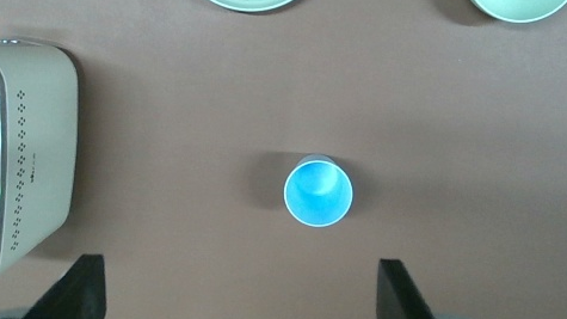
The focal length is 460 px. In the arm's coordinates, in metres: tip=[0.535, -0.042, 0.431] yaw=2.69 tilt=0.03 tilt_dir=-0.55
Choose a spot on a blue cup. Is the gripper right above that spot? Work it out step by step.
Blue cup: at (319, 188)
Going straight down, the gripper lands at: (274, 128)
Error right in the picture ≈ 0.056 m
Error up in the picture ≈ -0.076 m
Picture right, in the arm's axes = (cos(yaw), sin(yaw)) = (cos(2.69), sin(2.69)) = (-0.900, 0.436)
Picture up, in the arm's axes = (-sin(yaw), cos(yaw)) = (-0.436, -0.900)
Move = error right × picture right + error up × picture up = 0.056 × (-0.900, 0.436) + (-0.076) × (-0.436, -0.900) = (-0.017, 0.093) m
Target = tip + move = (0.535, -0.042) + (-0.017, 0.093) = (0.518, 0.051) m
Length of the move = √((-0.017)² + 0.093²) = 0.095 m
Lined up (within 0.02 m)? 0.095 ≥ 0.02, so no
